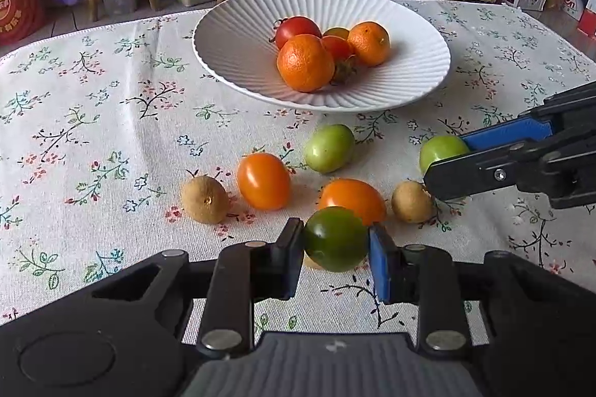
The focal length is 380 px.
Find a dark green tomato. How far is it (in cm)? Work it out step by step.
Position in the image: (336, 240)
Endpoints: (332, 207), (338, 271)
Span in the image = sqrt((338 - 332)^2 + (271 - 207)^2) = 64 px
Real span: about 2.7 cm
Depth = focal length * real span / span in the image = 380 * 2.7 / 64 = 16.0 cm
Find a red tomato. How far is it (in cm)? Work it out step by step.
Position in the image: (296, 21)
Endpoints: (275, 36), (316, 24)
Span in the image = sqrt((316 - 275)^2 + (36 - 24)^2) = 43 px
Real span: about 3.5 cm
Depth = focal length * real span / span in the image = 380 * 3.5 / 43 = 30.9 cm
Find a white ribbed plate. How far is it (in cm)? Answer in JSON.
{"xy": [231, 40], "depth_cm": 29.9}
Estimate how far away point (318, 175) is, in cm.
24.0
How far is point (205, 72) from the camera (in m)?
0.31
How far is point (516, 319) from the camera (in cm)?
6.1
